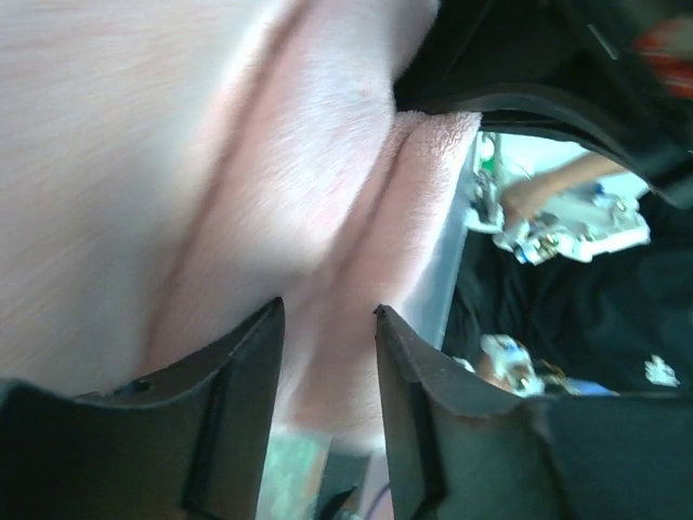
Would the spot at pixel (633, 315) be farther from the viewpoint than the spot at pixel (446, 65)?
Yes.
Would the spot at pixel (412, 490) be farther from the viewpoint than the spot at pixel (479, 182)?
No.
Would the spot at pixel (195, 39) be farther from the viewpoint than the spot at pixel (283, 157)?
No.
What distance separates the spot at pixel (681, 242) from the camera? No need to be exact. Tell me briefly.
Maybe 104 centimeters.
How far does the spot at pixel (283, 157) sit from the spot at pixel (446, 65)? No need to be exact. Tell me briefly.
approx 8 centimeters
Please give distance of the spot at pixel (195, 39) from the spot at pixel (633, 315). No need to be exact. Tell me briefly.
Around 116 centimeters, point to point.
